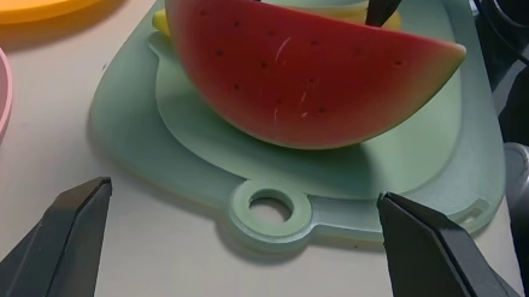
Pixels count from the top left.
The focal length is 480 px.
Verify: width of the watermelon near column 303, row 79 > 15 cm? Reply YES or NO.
NO.
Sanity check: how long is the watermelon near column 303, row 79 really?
11.6 cm.
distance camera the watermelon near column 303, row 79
21.2 cm.
